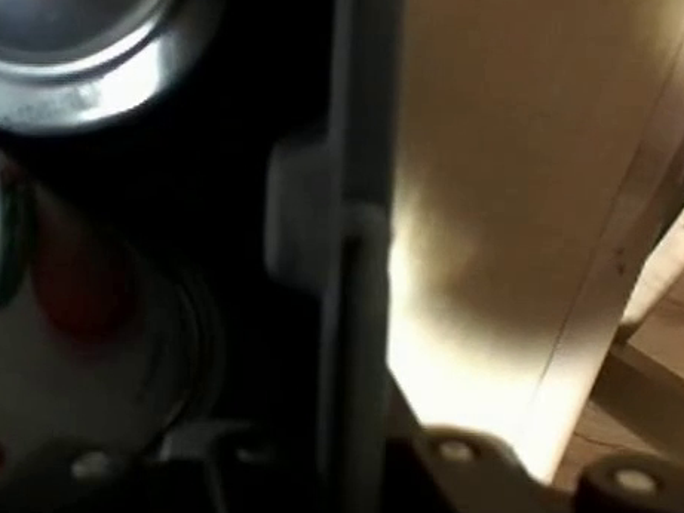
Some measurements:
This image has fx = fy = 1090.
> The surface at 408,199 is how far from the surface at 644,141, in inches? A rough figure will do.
Approximately 4 in
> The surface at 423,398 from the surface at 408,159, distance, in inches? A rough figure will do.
Approximately 4 in
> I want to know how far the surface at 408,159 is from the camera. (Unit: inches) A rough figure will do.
Approximately 19 in
